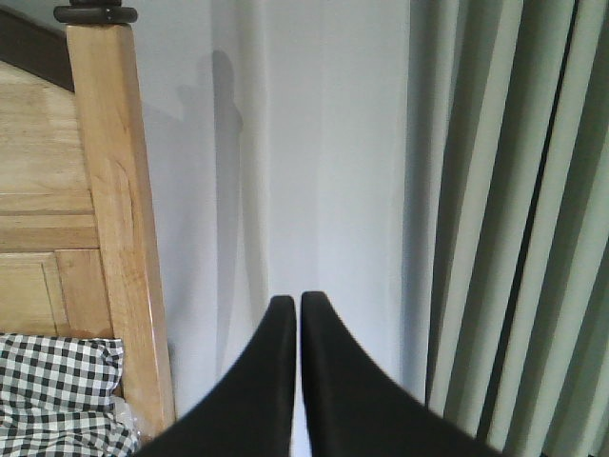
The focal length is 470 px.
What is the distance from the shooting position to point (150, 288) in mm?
691

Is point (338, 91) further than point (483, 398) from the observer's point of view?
No

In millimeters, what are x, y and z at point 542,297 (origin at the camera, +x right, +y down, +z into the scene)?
(518, 186, 993)

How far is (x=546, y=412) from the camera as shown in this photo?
3.460 ft

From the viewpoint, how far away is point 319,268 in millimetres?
797

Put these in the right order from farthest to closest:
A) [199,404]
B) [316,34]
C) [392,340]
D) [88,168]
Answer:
[392,340], [316,34], [88,168], [199,404]

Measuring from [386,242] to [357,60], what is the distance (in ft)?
0.95

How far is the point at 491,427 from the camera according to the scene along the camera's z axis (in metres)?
1.04

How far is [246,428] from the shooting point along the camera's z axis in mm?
65

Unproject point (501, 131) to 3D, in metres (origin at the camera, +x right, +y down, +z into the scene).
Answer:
(0.376, -0.138, 0.860)

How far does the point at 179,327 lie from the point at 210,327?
0.175ft

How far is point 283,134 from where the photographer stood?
706 mm

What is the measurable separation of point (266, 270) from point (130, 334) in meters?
0.22

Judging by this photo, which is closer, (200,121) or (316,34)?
(316,34)

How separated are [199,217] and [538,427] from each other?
894 mm

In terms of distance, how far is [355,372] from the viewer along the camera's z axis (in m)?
0.08

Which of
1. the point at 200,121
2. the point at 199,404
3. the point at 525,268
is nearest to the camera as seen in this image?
the point at 199,404

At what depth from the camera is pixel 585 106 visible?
0.85 m

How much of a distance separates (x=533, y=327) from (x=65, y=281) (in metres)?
0.92

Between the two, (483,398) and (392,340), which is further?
(483,398)

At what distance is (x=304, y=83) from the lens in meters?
0.71

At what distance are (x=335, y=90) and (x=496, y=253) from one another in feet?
1.50

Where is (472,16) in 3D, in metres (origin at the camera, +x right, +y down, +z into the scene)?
(0.289, -0.311, 0.771)
